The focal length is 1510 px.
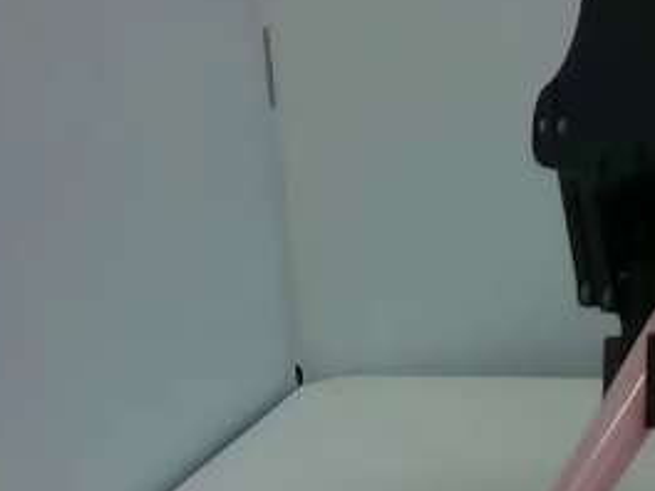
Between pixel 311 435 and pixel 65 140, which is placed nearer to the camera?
pixel 65 140

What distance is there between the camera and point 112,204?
678 millimetres

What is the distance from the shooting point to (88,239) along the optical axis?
0.655 metres

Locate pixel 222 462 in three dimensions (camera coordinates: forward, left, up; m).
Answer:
(0.749, 0.053, -0.108)

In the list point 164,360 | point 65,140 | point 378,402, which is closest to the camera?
point 65,140

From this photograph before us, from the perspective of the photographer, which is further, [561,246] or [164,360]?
[561,246]

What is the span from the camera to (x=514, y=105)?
82.3 cm

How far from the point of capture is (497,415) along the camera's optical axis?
0.778m

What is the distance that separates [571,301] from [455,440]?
0.131 meters

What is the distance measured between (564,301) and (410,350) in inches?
3.71

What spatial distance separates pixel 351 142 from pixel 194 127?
121mm

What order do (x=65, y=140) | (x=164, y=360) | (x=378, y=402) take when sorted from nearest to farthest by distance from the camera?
1. (x=65, y=140)
2. (x=164, y=360)
3. (x=378, y=402)

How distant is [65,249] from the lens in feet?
2.096

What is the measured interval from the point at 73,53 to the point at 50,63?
0.020 m

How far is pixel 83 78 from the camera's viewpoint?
658mm

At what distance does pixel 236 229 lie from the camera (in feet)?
2.634

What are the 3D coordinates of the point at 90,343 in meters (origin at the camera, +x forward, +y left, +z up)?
(0.654, 0.103, -0.043)

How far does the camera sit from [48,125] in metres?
0.630

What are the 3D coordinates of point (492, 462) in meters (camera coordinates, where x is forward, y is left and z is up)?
(0.711, -0.078, -0.103)

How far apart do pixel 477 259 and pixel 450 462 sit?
0.536ft

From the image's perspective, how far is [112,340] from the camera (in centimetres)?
67.3

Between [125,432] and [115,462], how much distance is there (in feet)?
0.050
